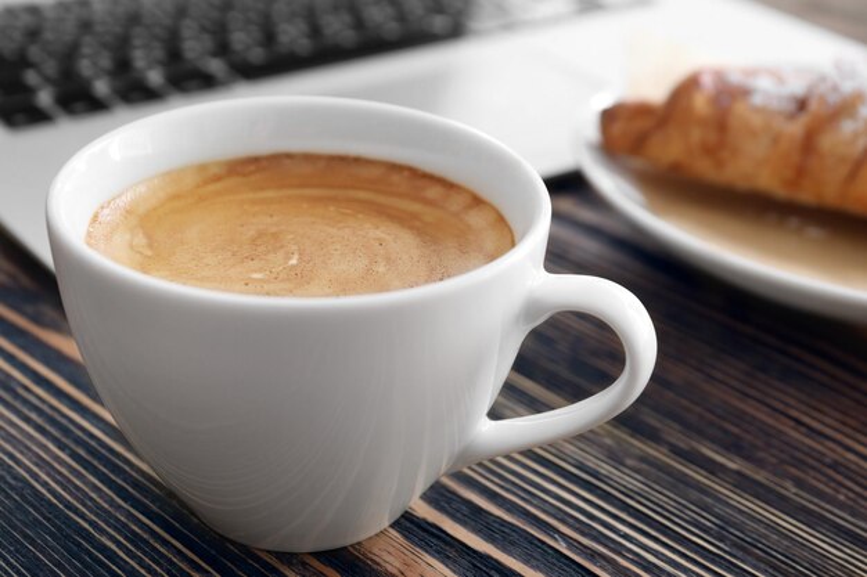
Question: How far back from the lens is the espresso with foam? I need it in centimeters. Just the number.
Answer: 31.8

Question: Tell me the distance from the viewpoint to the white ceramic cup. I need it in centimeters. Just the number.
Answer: 26.6

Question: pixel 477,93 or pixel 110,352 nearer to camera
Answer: pixel 110,352

